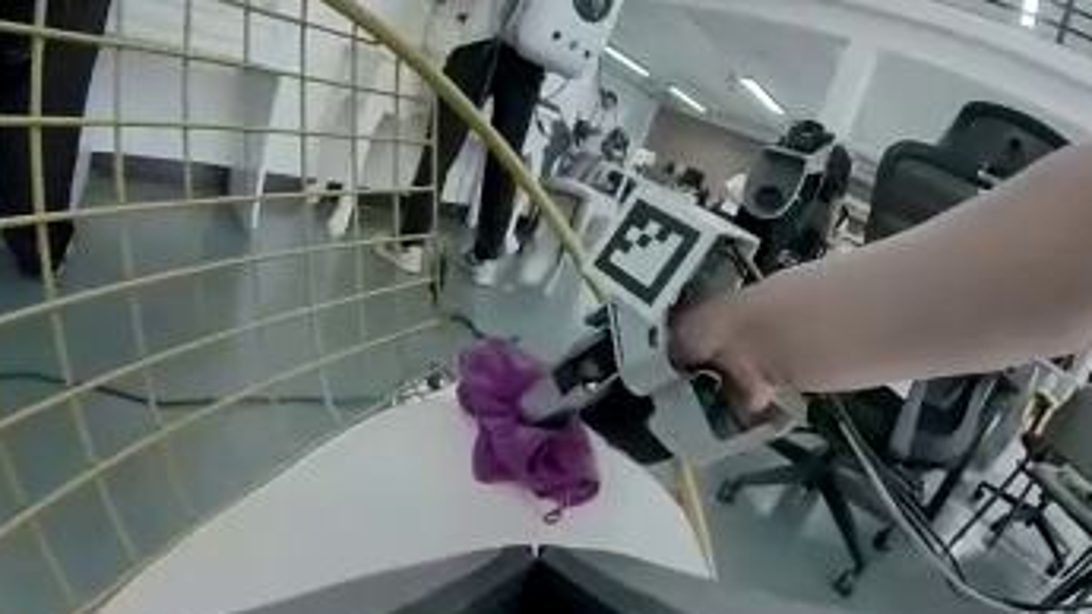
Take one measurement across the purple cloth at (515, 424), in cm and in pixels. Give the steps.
Real size ≈ 14.4 cm
Edges: (476, 344), (559, 511)
Size in the image = √((559 - 476)² + (511 - 344)²) = 186 px
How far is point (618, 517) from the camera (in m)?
0.34
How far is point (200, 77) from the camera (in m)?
1.55
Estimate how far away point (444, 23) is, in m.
1.99
